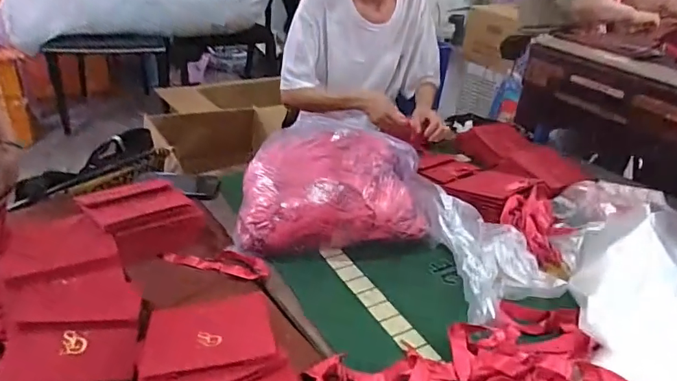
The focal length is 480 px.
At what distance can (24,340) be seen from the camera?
0.56 m

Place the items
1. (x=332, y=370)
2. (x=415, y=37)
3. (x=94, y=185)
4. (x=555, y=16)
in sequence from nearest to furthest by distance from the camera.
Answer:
(x=332, y=370) < (x=94, y=185) < (x=415, y=37) < (x=555, y=16)

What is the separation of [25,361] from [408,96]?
4.104 ft

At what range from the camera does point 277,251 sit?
2.535 feet

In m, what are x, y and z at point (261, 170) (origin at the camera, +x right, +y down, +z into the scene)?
(-0.138, -0.036, 0.859)

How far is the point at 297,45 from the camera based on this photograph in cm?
135.3

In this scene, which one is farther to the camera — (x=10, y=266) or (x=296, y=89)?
(x=296, y=89)

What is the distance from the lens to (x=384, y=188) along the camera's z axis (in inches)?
31.34

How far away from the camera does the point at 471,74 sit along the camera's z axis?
8.875ft

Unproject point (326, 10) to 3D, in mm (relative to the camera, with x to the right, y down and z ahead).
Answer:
(-34, -507, 1343)

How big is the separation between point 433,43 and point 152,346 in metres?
1.23

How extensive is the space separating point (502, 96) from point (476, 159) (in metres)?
1.04

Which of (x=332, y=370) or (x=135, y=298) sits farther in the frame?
(x=135, y=298)

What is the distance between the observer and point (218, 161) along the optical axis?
5.888 feet

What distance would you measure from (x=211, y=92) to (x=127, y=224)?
80.24 inches

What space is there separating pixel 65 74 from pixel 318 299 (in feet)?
7.52

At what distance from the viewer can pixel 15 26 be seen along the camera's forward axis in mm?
2381

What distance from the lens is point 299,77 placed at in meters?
1.39

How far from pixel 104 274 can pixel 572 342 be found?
2.163 feet

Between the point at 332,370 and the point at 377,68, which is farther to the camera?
the point at 377,68

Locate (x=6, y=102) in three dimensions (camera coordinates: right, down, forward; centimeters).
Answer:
(-151.2, -40.3, 217.4)

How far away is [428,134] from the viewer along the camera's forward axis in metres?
1.27

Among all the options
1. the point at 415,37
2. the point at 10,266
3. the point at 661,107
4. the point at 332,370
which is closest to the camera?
the point at 332,370
